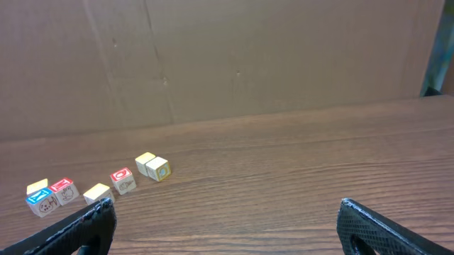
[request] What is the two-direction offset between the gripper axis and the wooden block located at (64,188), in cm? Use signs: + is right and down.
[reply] -27.5, 18.5
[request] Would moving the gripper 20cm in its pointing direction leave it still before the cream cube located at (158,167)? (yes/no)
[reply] Yes
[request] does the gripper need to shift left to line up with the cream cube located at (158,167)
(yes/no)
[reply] Yes
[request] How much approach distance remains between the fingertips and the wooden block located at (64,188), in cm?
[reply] 23.5
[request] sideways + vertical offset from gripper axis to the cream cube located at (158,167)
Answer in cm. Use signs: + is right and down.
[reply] -12.0, 16.5
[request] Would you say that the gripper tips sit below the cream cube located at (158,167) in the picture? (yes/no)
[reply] Yes
